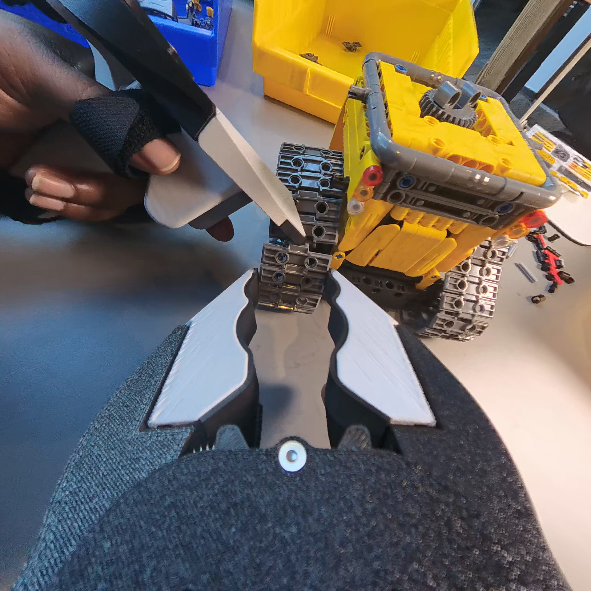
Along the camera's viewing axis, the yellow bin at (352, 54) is 41.7 centimeters out.
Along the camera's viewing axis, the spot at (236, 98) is 29.4 centimeters out.
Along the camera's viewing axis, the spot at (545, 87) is 248.5 centimeters out.
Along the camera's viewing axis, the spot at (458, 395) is 6.8 centimeters out.
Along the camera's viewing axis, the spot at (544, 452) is 17.2 centimeters out.
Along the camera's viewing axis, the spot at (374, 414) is 6.4 centimeters out.
